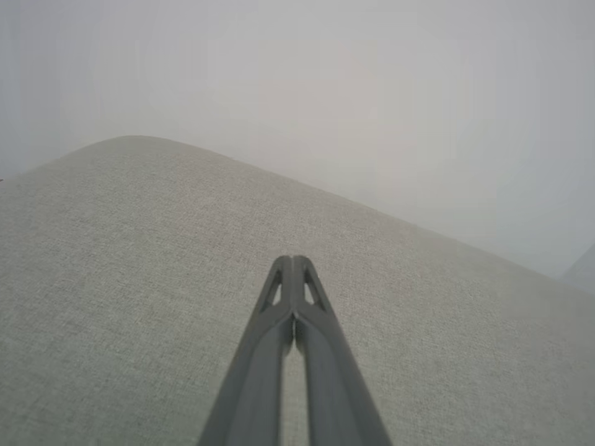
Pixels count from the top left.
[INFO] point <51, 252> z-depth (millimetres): 234
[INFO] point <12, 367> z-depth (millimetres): 167
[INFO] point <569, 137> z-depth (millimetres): 562
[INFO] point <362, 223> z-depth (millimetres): 406
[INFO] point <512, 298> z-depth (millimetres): 359
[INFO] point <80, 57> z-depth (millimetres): 605
